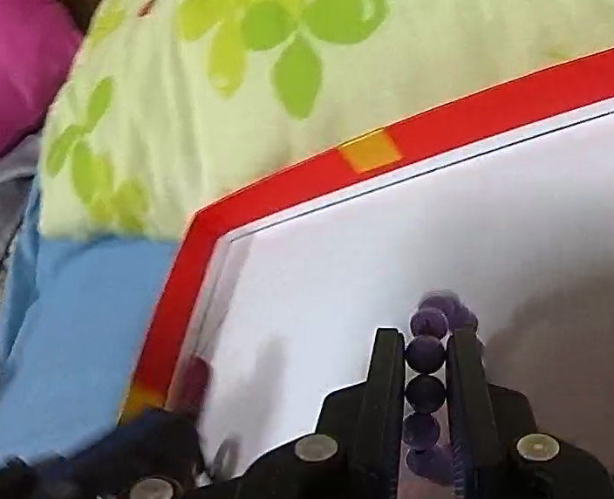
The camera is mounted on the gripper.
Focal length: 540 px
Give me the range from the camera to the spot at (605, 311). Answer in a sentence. The camera is 5.8 inches from the spot at (605, 311).
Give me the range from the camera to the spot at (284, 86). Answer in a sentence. The camera is 10.4 inches from the spot at (284, 86).
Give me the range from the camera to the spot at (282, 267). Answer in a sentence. The camera is 10.9 inches from the spot at (282, 267).
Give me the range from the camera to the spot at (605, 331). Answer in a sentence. The camera is 5.7 inches from the spot at (605, 331).
